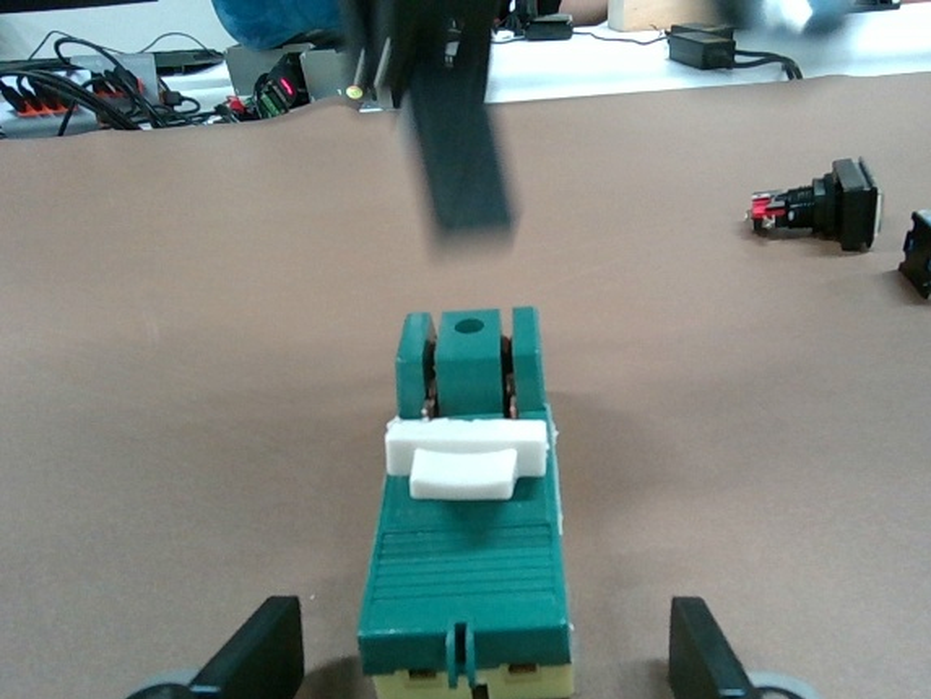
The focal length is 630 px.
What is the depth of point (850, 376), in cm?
23.7
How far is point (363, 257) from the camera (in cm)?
34.7
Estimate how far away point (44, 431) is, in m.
0.233
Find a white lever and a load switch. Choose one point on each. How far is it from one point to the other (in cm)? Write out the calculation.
White lever: at (463, 455), depth ≈ 15.4 cm
Load switch: at (467, 537), depth ≈ 14.3 cm
Gap across the image ≈ 1.7 cm
Depth gap = 15.4 - 14.3 = 1.1 cm
Total distance = sqrt(gap across the image^2 + depth gap^2) = sqrt(1.7^2 + 1.1^2) = 2.0 cm
